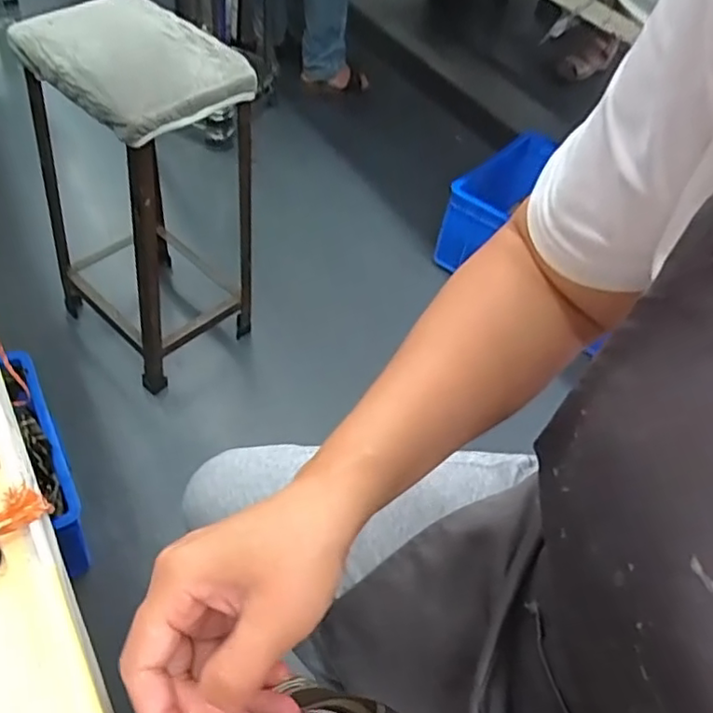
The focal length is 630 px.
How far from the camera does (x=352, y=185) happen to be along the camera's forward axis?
67.04 inches

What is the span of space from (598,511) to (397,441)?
89 millimetres

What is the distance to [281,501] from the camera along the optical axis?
10.37 inches

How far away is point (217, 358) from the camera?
52.35 inches

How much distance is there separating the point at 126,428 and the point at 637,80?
3.575 feet

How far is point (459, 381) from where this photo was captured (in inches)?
12.75

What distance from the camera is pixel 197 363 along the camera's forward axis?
1.30 meters

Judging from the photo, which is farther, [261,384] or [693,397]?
[261,384]

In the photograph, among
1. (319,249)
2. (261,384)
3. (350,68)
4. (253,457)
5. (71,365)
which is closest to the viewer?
(253,457)

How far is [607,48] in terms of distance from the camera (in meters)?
2.18

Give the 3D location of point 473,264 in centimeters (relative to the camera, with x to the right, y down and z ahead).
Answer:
(6.1, -4.7, 38.2)

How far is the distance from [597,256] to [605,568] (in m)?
0.14

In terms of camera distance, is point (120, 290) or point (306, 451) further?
point (120, 290)

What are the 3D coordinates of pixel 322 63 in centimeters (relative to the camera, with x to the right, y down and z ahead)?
(-12.3, -80.3, 194.5)

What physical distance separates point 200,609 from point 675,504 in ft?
0.59

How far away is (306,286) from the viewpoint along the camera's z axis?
148.6 cm

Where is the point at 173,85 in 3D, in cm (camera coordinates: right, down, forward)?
(-26.0, -36.2, 90.1)

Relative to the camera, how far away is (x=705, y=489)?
0.23 metres

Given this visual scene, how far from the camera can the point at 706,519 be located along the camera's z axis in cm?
23.1

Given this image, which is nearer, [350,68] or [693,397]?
[693,397]

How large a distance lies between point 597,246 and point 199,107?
0.75 metres

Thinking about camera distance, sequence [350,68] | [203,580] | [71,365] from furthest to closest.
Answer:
[350,68], [71,365], [203,580]

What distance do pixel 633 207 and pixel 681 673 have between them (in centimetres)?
19.0
